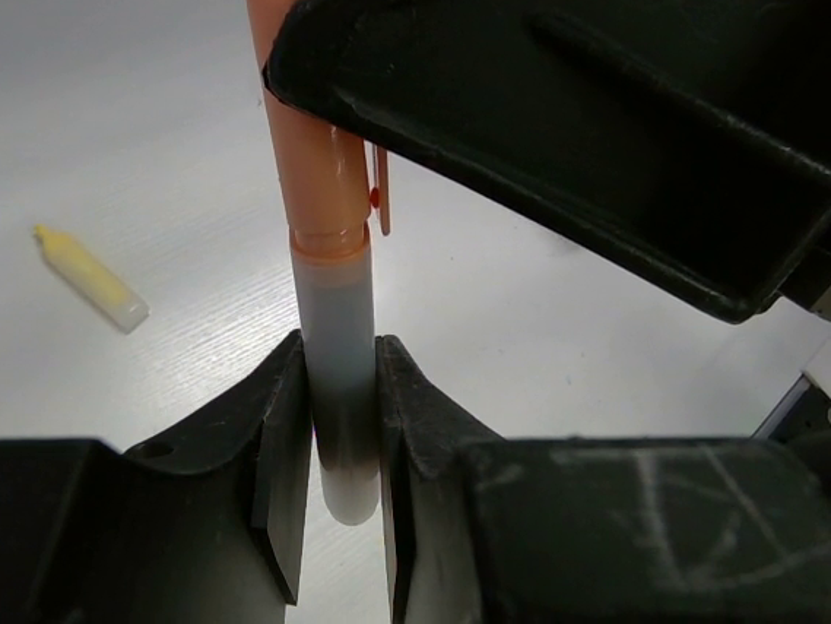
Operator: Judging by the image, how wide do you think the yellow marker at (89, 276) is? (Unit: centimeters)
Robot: approx. 2.5 centimeters
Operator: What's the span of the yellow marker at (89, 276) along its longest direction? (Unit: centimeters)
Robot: approx. 10.3 centimeters
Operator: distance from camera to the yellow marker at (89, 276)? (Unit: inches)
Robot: approx. 15.7 inches
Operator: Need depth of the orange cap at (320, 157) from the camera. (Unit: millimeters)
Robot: approx. 89 millimeters
